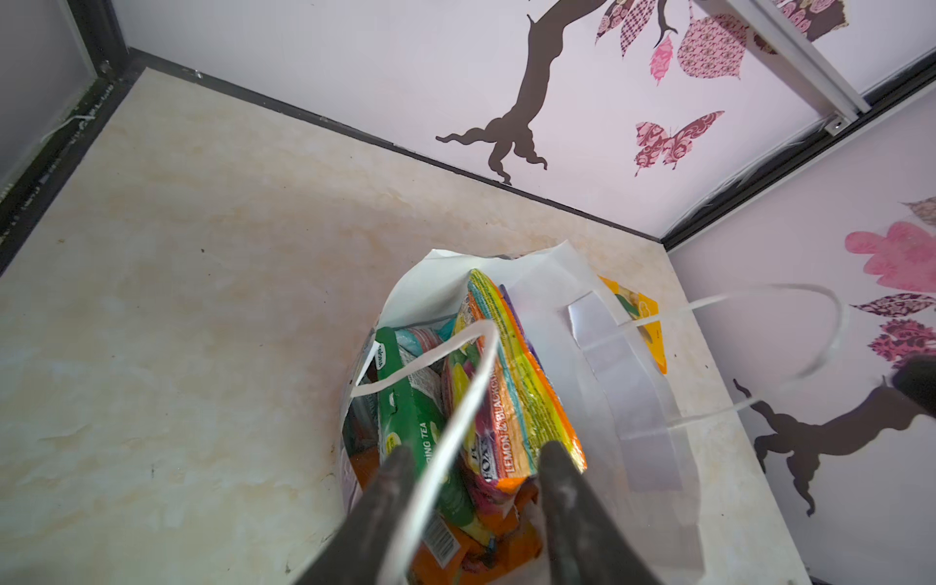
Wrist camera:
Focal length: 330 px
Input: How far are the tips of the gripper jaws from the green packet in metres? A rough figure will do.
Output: 0.14 m, roughly.
